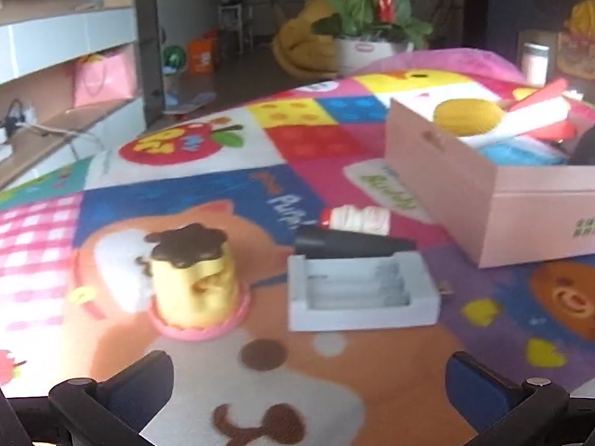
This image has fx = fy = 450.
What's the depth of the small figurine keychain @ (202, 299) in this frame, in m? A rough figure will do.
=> ~0.21m
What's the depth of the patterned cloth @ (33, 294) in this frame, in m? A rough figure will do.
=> ~0.24m
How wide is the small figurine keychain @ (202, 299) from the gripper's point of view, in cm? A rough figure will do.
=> ~4cm
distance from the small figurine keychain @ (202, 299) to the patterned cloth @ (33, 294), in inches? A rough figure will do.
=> ~5in
